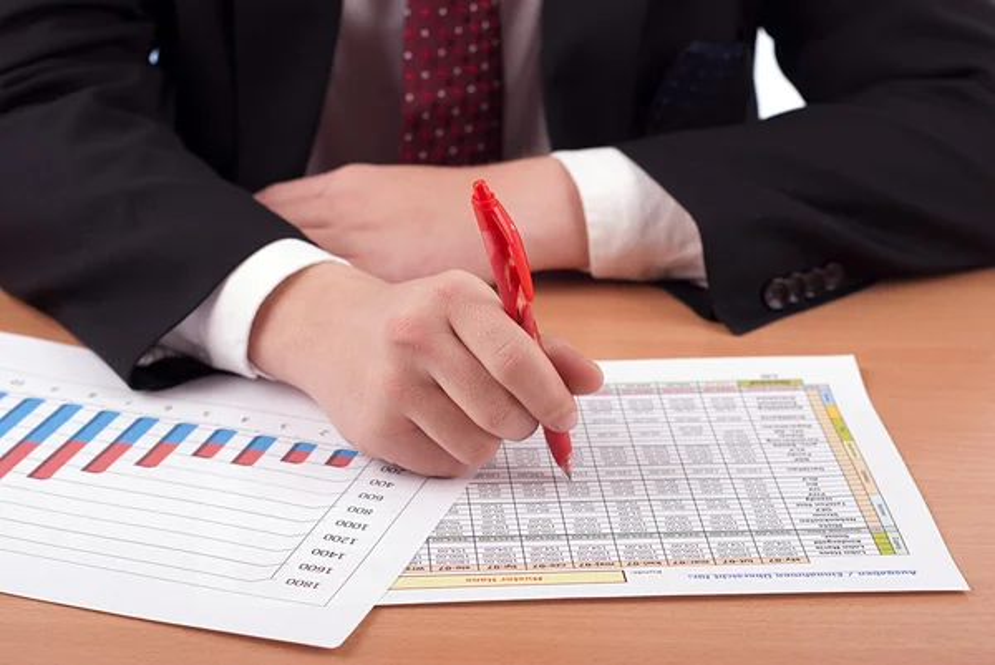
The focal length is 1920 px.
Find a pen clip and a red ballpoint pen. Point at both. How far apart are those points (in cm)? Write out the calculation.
Pen clip: pixel (508, 237), depth ≈ 83.4 cm
Red ballpoint pen: pixel (516, 291), depth ≈ 85.6 cm
Gap in the image plane ≈ 2.3 cm
Depth gap = 85.6 − 83.4 = 2.2 cm
Total distance = √(gap in the image plane² + depth gap²) = √(2.3² + 2.2²) = 3.2 cm
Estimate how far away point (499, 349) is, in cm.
84.8
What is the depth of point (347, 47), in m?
1.213
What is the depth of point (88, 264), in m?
1.010
